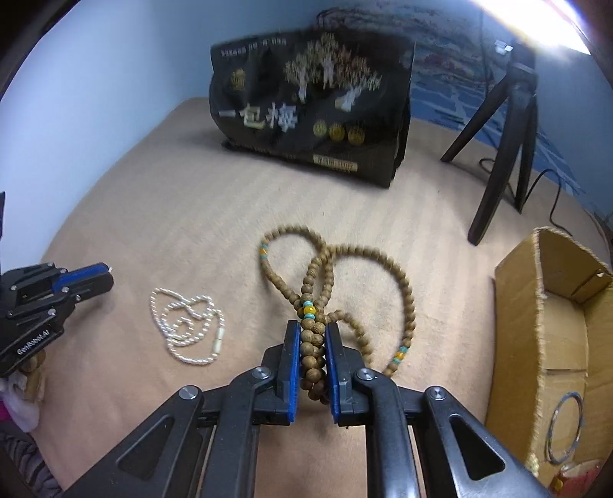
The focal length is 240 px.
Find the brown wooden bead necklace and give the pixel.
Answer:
(314,345)

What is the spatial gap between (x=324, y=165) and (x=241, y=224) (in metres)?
0.104

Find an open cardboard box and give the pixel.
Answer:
[552, 337]

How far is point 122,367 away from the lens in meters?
0.139

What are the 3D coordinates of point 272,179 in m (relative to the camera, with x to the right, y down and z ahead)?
(-0.038, -0.092, 0.236)

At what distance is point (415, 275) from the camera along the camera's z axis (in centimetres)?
16.7

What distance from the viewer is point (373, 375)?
0.077 m

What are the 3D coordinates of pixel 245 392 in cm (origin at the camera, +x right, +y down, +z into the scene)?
(-2.0, 4.1, 6.7)

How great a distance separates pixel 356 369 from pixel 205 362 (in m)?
0.110

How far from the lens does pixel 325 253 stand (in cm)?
17.7

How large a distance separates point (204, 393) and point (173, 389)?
9.7 cm

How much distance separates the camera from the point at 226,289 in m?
0.172

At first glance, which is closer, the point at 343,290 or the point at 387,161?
the point at 343,290

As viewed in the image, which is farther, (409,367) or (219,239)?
(219,239)

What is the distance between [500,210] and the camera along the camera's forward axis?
0.200 metres

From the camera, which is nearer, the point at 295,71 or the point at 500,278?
the point at 500,278

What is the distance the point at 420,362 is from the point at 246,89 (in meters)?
0.310

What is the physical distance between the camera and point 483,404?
0.107 m

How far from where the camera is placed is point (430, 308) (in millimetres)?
152

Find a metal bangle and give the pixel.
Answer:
(565, 429)

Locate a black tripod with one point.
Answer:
(502,142)
